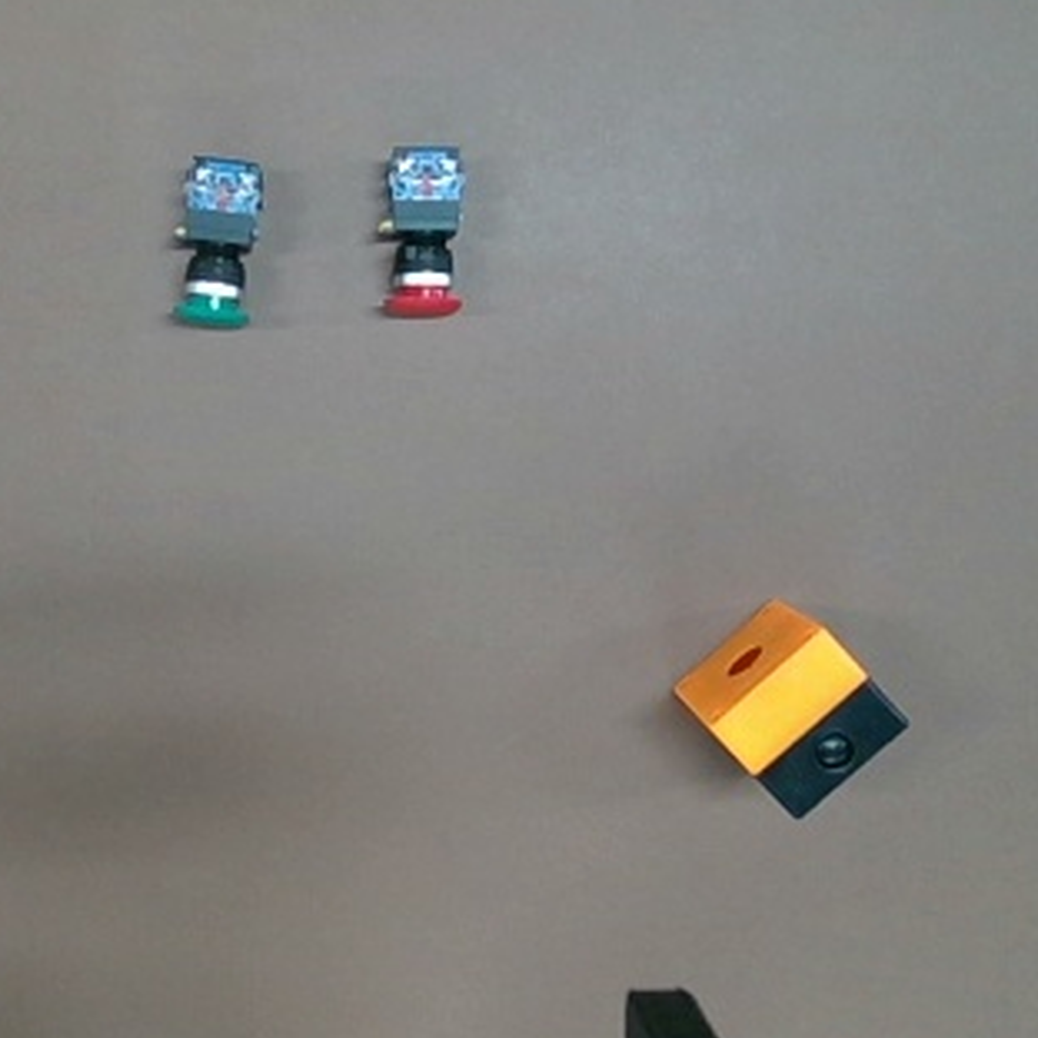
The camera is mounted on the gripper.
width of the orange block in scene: 7.1 centimetres
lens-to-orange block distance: 60.5 centimetres
